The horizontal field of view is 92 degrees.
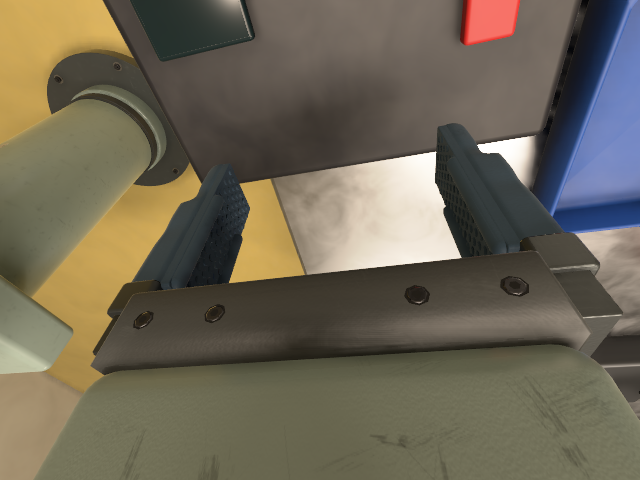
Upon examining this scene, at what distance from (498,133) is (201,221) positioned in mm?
241

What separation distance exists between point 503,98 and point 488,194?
18.3 centimetres

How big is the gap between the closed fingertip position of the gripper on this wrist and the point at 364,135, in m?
0.12

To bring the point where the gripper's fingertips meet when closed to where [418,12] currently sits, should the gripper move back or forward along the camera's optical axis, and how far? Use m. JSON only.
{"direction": "forward", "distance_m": 0.046}

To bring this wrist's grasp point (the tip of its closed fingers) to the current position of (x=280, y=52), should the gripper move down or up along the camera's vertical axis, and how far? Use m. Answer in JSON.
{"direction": "up", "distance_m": 0.096}

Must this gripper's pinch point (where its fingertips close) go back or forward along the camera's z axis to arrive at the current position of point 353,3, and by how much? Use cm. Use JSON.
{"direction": "forward", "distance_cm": 4.4}

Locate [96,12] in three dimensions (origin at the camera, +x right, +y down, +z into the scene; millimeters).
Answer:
(-659, -671, 912)

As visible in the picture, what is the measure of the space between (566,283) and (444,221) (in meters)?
0.30

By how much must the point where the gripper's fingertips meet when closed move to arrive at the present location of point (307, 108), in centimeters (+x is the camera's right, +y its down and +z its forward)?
(-1.6, -6.8, 8.9)

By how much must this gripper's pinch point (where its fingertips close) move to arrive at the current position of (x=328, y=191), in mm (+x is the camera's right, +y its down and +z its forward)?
(3, -19, 182)

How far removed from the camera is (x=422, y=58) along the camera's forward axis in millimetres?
213

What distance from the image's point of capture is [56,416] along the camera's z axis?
2.73 metres

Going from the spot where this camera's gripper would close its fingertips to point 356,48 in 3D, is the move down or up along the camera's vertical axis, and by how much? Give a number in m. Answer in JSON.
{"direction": "up", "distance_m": 0.097}

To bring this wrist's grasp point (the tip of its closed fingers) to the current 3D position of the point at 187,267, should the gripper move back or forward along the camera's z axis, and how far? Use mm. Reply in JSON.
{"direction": "back", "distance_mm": 50}

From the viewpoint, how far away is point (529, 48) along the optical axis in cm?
20.6

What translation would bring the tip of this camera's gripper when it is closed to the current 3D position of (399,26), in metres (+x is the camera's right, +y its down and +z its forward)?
(0.045, -0.106, 0.051)

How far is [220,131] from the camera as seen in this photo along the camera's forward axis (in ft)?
0.83

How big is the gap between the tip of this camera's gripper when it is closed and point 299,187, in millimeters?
183

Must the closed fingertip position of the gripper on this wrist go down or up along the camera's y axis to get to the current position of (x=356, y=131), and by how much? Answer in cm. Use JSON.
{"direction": "up", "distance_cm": 5.4}

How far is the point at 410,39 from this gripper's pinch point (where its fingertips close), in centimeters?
12.7
